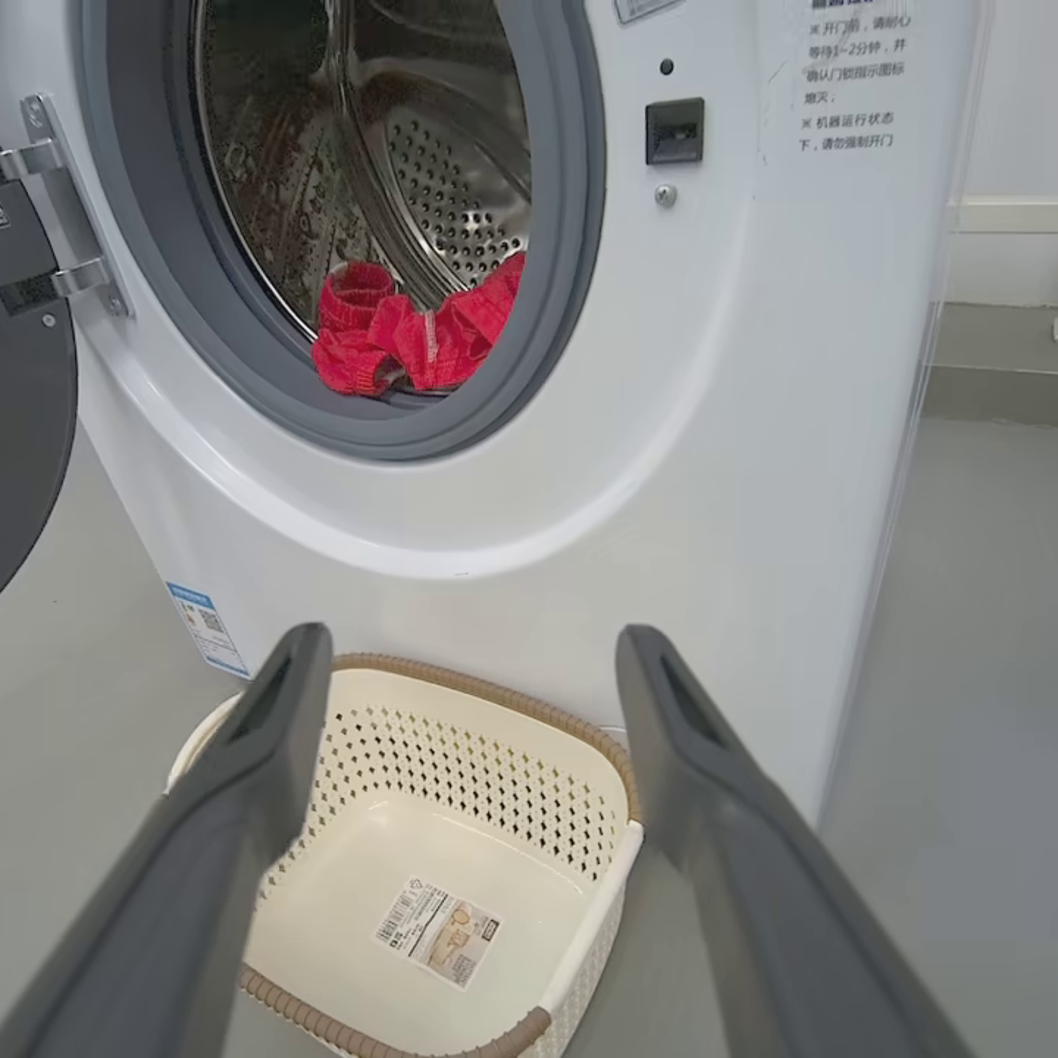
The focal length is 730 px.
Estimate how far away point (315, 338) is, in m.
0.548
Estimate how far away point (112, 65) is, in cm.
41.5
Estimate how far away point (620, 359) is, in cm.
34.4
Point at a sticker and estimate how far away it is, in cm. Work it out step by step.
Pixel: (434, 930)
Edge pixels: (391, 905), (484, 956)
Size in pixels = sqrt((484 - 391)^2 + (956 - 905)^2) = 106 px
True size ≈ 7.5 cm
Depth = focal length * true size / size in pixels = 730 * 7.5 / 106 = 51.7 cm
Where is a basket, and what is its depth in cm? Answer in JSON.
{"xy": [473, 810], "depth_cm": 57.2}
